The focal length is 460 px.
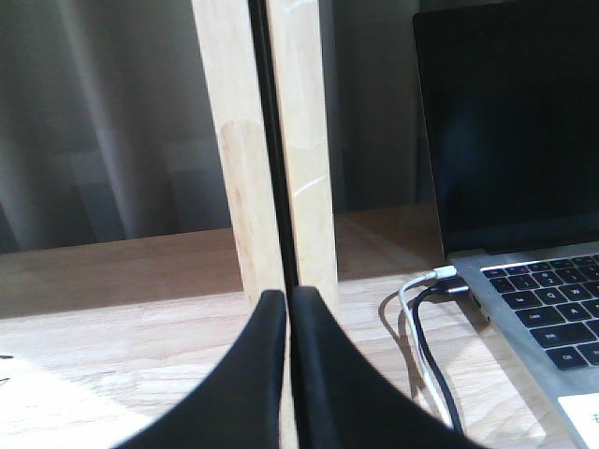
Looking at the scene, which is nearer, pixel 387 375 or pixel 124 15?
pixel 387 375

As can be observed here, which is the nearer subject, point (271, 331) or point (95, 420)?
point (271, 331)

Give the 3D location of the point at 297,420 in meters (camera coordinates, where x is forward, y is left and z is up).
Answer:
(0.087, -0.002, -0.040)

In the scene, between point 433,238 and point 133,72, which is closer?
point 433,238

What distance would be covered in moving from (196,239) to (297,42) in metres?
0.378

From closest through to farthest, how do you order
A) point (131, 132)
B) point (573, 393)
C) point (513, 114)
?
point (573, 393), point (513, 114), point (131, 132)

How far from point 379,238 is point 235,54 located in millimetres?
335

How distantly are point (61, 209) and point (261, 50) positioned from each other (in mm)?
510

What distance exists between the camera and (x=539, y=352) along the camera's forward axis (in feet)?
0.957

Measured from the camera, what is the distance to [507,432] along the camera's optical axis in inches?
10.20

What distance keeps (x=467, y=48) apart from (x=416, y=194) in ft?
0.737

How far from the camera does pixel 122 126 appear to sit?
1.826ft

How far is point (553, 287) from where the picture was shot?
0.348 metres

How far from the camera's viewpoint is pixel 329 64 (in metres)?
0.529

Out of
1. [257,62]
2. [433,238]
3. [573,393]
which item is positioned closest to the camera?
[257,62]

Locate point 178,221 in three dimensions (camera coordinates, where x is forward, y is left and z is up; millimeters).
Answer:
(606, 144, -22)

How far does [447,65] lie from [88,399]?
0.383 metres

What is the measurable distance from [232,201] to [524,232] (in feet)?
1.037

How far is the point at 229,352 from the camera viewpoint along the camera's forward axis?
0.290 ft

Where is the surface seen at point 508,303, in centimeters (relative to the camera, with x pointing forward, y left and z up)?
(33.5, -15.7, -7.1)

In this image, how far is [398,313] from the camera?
0.359m

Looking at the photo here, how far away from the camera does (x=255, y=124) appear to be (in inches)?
6.69

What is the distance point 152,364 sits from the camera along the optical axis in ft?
1.120
